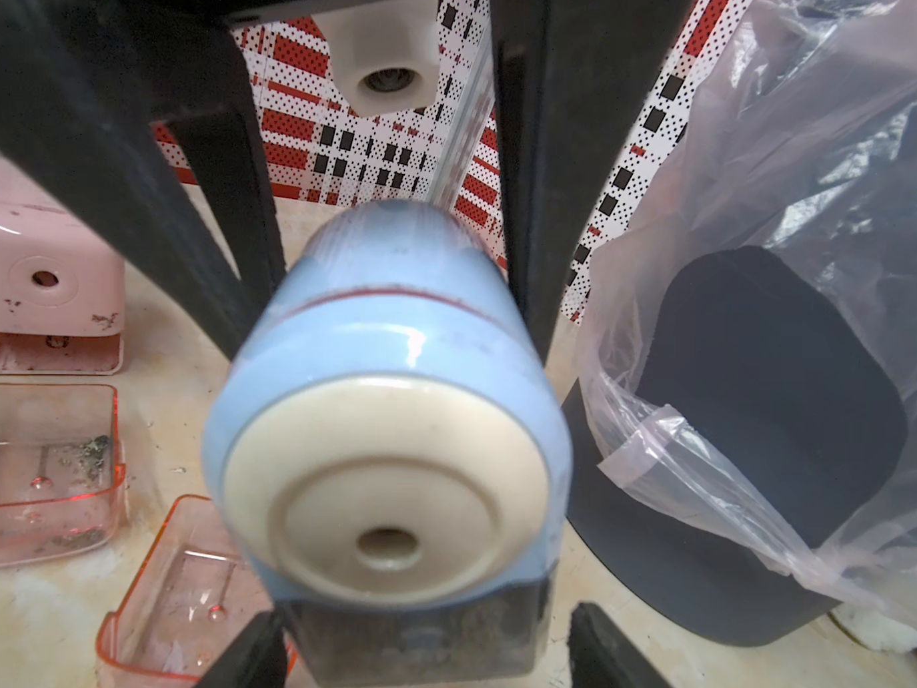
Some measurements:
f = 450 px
<question>gripper has to go right for the pink sharpener @ (37, 278)?</question>
<answer>no</answer>
<question>Should the gripper go up or down in the onboard camera view so it's aimed squarely at the pink sharpener @ (37, 278)?</question>
<answer>up</answer>
<question>What is the depth gap between the gripper fingertips and the pink sharpener @ (37, 278), along the approach direction only?</question>
<answer>124 millimeters</answer>
